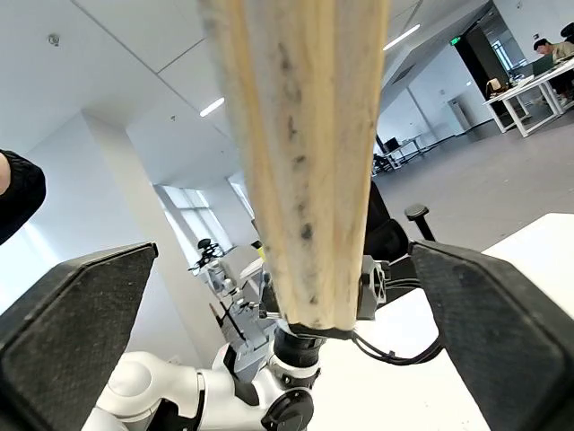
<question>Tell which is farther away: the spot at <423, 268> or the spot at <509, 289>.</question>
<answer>The spot at <423, 268></answer>
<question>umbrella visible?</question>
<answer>No</answer>
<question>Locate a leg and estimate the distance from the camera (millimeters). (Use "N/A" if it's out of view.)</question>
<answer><305, 135>, 87 mm</answer>
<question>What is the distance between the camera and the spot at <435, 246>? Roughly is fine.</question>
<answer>About 82 mm</answer>
